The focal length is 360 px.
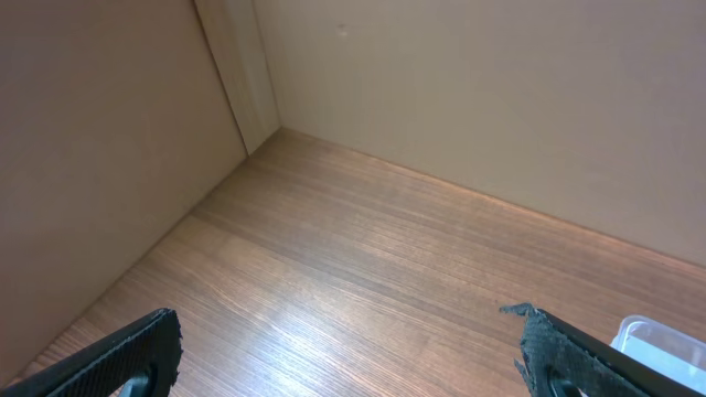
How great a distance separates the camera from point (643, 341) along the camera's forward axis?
0.388 m

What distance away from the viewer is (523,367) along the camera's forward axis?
44.6 cm

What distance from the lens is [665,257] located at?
0.530m

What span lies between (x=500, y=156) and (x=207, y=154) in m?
0.516

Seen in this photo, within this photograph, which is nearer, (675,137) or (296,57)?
(675,137)

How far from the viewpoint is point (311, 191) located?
67.8 centimetres

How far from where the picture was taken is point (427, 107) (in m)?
0.575

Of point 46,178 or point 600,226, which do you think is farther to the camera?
point 600,226

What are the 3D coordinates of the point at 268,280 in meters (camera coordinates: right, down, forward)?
(-0.133, 0.127, 0.558)

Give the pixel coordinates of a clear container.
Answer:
[662, 338]

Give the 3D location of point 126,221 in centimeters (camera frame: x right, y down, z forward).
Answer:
(-36.5, 3.5, 57.0)

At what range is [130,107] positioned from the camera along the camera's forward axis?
512mm

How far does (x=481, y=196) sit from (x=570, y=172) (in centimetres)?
15.0

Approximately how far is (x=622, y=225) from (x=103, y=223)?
78.6cm

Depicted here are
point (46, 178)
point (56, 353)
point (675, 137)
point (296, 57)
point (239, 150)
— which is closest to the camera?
point (675, 137)

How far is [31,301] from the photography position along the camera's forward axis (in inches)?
19.19

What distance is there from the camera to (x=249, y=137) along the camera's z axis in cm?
75.1

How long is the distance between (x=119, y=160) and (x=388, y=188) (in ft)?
1.432
